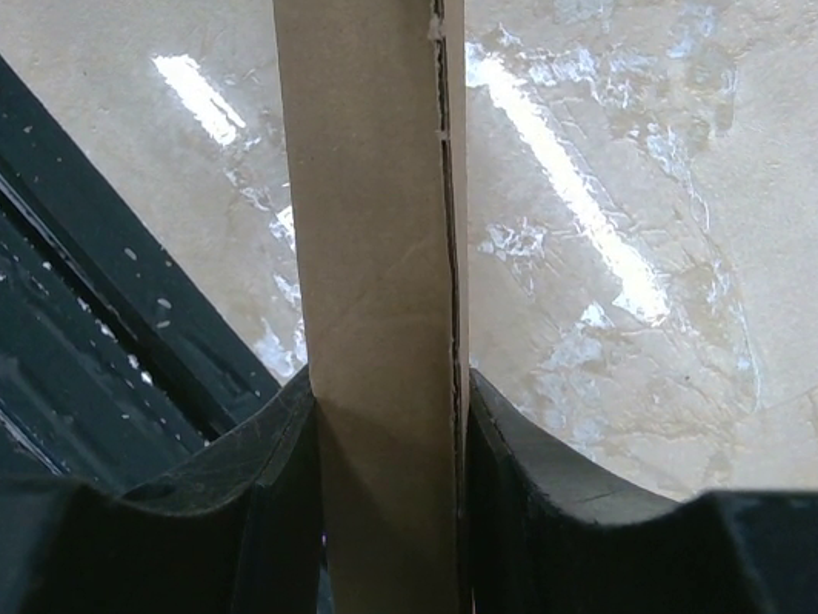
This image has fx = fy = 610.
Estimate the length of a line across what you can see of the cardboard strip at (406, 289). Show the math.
Actual size ≈ 3.0 cm
Endpoints: (303, 293), (463, 288)
Size in the image = sqrt((463 - 303)^2 + (293 - 288)^2) = 160 px
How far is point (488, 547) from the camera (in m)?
0.10
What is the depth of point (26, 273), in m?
0.25
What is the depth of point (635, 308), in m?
0.25
